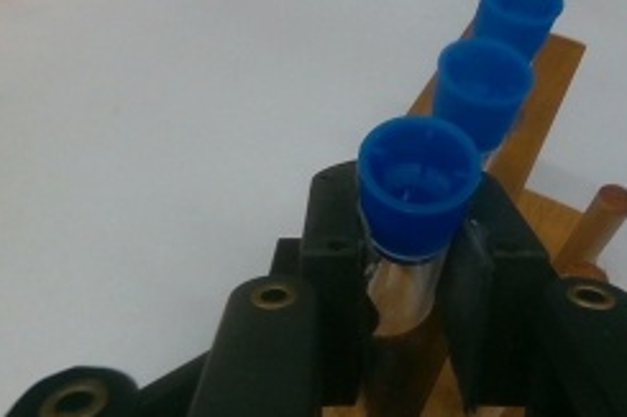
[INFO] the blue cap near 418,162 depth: 8 cm
